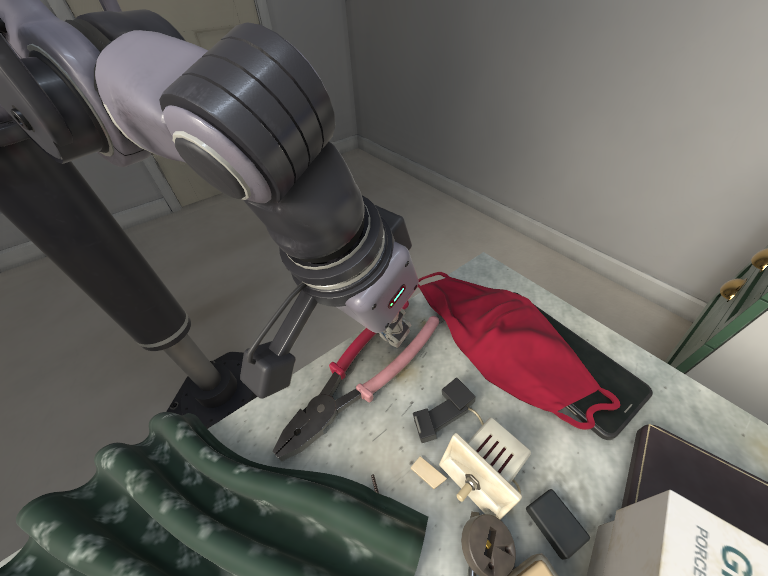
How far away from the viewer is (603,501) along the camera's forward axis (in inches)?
9.40

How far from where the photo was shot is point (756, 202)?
96.4 cm

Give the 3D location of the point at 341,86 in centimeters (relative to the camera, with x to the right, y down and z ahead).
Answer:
(-29.1, -138.0, 217.3)

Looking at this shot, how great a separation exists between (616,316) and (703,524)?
136.2 cm

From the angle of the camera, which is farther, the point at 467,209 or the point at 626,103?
the point at 467,209

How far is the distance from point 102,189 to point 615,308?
2.545 m

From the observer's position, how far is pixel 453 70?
155.6 centimetres

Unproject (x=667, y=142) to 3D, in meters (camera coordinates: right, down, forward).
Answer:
(0.946, -0.486, 1.060)

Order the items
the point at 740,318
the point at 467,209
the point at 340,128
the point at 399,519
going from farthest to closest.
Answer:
the point at 340,128, the point at 467,209, the point at 740,318, the point at 399,519

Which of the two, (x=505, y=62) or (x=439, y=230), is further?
(x=439, y=230)

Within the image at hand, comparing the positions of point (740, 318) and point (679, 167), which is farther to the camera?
point (679, 167)

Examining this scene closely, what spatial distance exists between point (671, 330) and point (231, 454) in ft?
5.107

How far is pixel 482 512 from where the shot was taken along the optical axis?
237mm

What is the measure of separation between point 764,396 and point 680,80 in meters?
0.926

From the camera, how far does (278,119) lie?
0.108 meters

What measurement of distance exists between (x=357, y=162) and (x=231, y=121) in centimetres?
240.1

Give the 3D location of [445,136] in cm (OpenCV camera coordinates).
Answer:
(34.6, -85.3, 178.6)

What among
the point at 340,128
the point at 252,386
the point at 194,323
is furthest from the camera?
the point at 340,128

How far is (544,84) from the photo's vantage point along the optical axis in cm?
126.9

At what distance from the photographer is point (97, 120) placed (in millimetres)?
145

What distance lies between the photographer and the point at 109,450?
0.849 ft

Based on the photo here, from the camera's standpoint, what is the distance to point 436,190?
2012 mm

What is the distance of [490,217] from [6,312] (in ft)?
7.746
